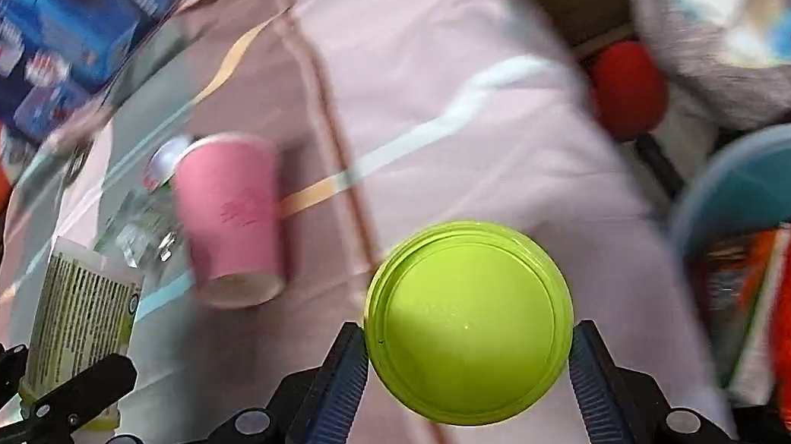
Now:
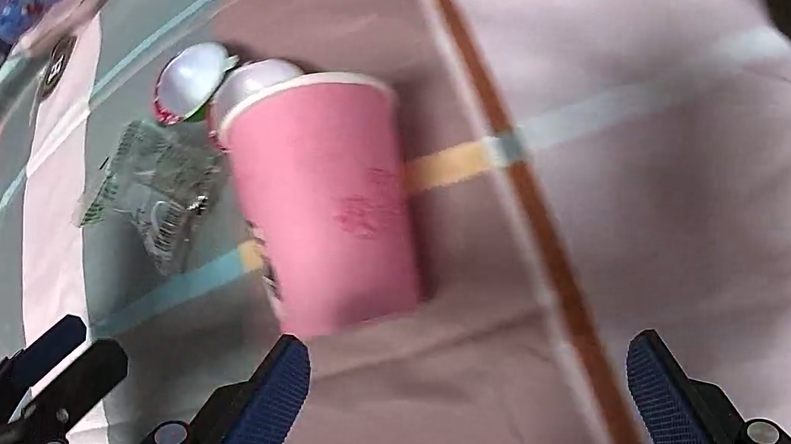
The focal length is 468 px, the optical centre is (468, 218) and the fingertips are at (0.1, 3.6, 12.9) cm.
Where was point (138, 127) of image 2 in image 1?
[134, 194]
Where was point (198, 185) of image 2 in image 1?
[169, 228]
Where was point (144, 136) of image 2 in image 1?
[137, 199]
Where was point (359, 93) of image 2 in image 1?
[242, 149]
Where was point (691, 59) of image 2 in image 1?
[462, 94]
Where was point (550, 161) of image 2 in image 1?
[370, 182]
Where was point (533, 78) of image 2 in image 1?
[369, 132]
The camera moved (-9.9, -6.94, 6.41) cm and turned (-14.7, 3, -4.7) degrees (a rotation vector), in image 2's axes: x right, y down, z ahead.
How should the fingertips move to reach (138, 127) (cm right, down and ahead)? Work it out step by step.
Match in image 1: (134, 194)
Lens distortion: noticeable, but triangulation still works here
With the camera's turn undone = (134, 194) rotated by (14.7, -3, 4.7) degrees = (83, 34)
Parallax in y = 34 - 127 = -93 px
Pixels from centre = 34 - 218 = -184 px
Depth = (focal length * move down - pixels from centre * move ahead) / parallax = (468 * (-6.94) - (-184) * 6.41) / (-93) = (-3247.92 - (-1179.44)) / (-93) = -2068.48 / (-93) = 22.2 cm
Right of the camera: about -19.4 cm
Down from the camera: about -5.3 cm
Offset = (right, down, depth) - fingertips = (-19.4, -5.3, 22.2) - (0.1, 3.6, 12.9) = (-19.5, -8.9, 9.3) cm
If I closed now, would that point be between the fingertips? no
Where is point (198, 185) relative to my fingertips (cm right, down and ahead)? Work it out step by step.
Match in image 1: (169, 228)
Lens distortion: noticeable, but triangulation still works here
With the camera's turn undone = (169, 228) rotated by (14.7, -3, 4.7) degrees = (127, 76)
Parallax in y = 76 - 185 = -109 px
Pixels from centre = 76 - 218 = -142 px
Depth = (focal length * move down - pixels from centre * move ahead) / parallax = (468 * (-6.94) - (-142) * 6.41) / (-109) = (-3247.92 - (-910.22)) / (-109) = -2337.7 / (-109) = 21.4 cm
Right of the camera: about -14.0 cm
Down from the camera: about -1.7 cm
Offset = (right, down, depth) - fingertips = (-14.0, -1.7, 21.4) - (0.1, 3.6, 12.9) = (-14.1, -5.3, 8.5) cm
If I closed now, would that point be between the fingertips? no
